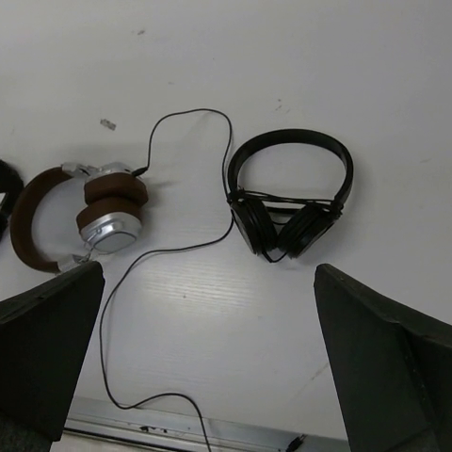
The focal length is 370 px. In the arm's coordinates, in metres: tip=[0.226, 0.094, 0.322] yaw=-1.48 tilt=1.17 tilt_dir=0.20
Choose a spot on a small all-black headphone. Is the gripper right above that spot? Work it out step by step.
Small all-black headphone: at (316, 217)
Where the gripper would land: (283, 310)
Gap right in the image ≈ 0.045 m
Gap up in the image ≈ 0.094 m
Image right, in the arm's axes = (cos(yaw), sin(yaw)) = (cos(-1.48), sin(-1.48)) = (0.091, -0.996)
Image up, in the arm's axes = (-sin(yaw), cos(yaw)) = (0.996, 0.091)
Move = gap right × image right + gap up × image up = 0.045 × (0.091, -0.996) + 0.094 × (0.996, 0.091) = (0.098, -0.036) m
Target = tip + move = (0.226, 0.094) + (0.098, -0.036) = (0.324, 0.058) m
Length of the move = √(0.098² + (-0.036)²) = 0.104 m
Lined up (within 0.02 m)? 0.104 ≥ 0.02, so no
